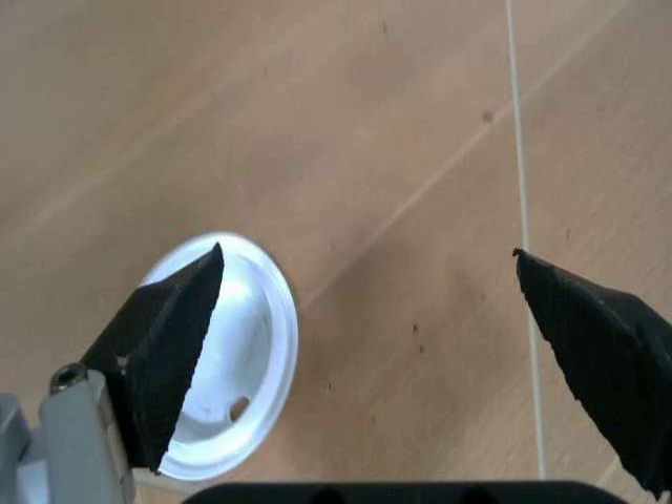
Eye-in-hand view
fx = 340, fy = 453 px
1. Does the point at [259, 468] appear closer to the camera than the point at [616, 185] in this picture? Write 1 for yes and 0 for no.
1
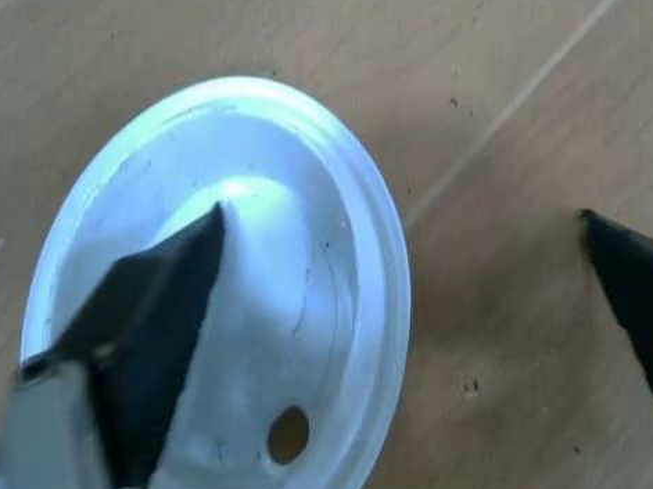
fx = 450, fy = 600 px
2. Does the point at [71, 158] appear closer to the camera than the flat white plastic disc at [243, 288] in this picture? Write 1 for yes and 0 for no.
0
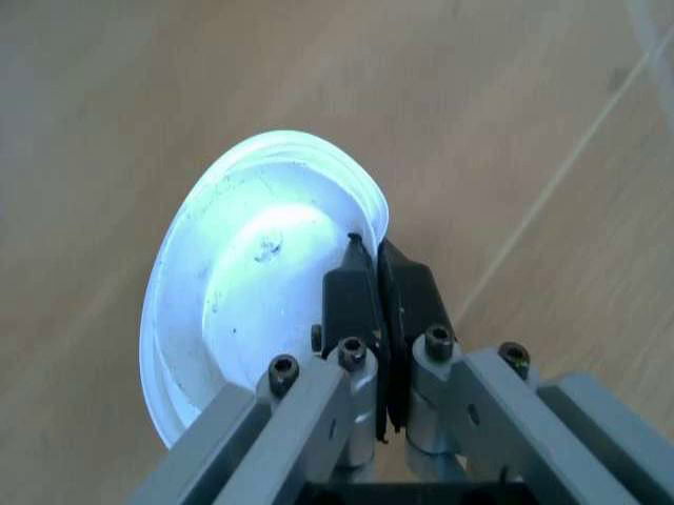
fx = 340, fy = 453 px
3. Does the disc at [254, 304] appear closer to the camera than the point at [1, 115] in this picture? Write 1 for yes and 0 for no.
1
